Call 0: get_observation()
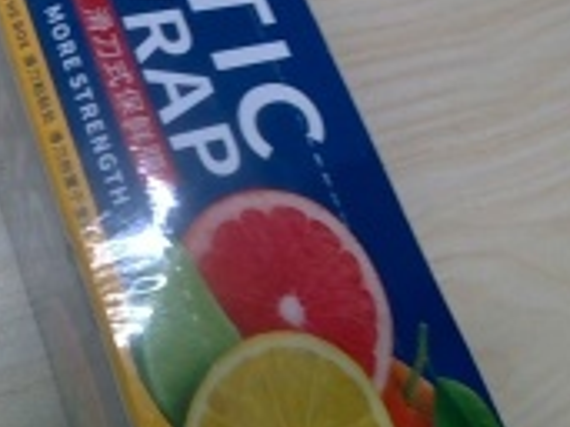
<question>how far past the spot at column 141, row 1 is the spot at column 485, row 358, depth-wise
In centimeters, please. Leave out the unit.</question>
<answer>7.0</answer>
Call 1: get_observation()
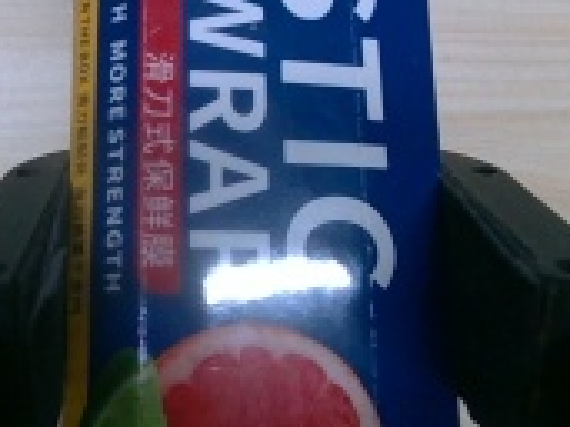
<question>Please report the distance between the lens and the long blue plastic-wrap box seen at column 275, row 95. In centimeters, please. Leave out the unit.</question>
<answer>8.9</answer>
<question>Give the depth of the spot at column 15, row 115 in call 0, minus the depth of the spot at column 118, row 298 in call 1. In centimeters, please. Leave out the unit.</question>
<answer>2.6</answer>
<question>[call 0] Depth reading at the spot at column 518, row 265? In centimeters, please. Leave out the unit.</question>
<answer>18.7</answer>
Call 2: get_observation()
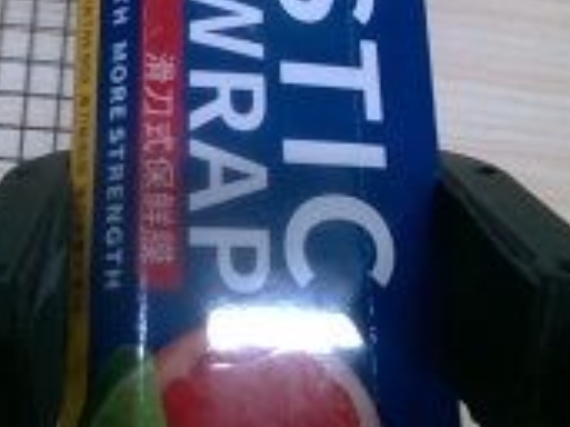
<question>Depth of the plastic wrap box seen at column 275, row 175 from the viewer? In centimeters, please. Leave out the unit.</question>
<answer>8.7</answer>
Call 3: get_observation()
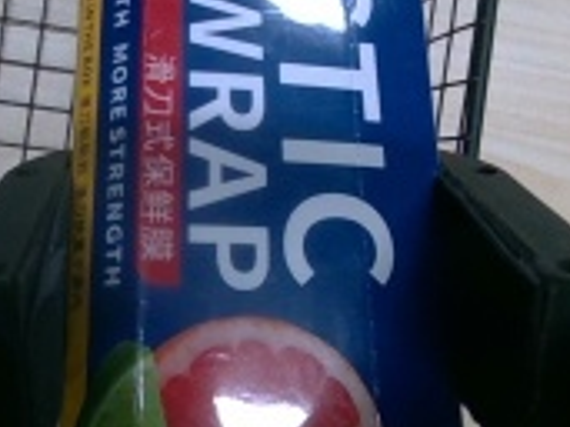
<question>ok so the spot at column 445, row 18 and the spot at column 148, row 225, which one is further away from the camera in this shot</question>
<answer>spot at column 445, row 18</answer>
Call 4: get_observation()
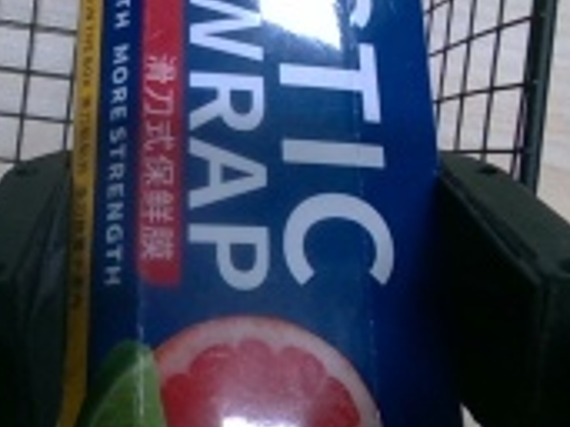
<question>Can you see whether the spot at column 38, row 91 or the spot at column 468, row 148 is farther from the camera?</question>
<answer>spot at column 468, row 148</answer>
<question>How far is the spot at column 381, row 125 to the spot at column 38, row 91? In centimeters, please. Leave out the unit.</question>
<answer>13.8</answer>
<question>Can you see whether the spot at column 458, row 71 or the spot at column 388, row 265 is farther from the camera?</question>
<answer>spot at column 458, row 71</answer>
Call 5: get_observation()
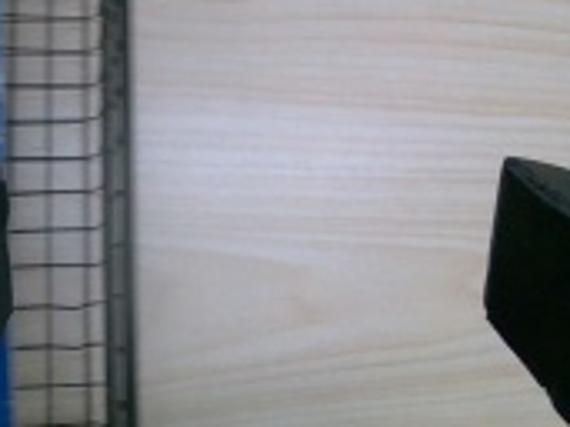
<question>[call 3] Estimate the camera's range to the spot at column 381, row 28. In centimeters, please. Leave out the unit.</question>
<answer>9.5</answer>
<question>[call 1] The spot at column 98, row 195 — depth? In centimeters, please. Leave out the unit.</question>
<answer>8.3</answer>
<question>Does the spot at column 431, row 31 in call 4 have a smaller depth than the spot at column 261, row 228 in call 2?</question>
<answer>Nope</answer>
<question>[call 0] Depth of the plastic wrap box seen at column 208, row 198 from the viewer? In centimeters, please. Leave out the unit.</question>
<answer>10.0</answer>
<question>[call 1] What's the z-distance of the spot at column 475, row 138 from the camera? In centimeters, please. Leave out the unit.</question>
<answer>26.5</answer>
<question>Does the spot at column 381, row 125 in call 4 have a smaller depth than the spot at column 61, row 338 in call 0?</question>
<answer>Yep</answer>
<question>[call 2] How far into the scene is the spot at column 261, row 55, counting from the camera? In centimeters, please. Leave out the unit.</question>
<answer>9.0</answer>
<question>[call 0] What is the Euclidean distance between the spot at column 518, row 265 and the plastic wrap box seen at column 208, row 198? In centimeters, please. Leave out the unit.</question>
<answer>11.0</answer>
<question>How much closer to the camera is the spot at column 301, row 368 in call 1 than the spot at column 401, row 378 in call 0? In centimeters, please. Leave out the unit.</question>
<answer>2.2</answer>
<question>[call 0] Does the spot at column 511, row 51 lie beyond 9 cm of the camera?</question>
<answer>Yep</answer>
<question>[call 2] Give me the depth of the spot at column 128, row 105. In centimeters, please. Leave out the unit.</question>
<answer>8.3</answer>
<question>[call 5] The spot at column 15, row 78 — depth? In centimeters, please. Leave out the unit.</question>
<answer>24.8</answer>
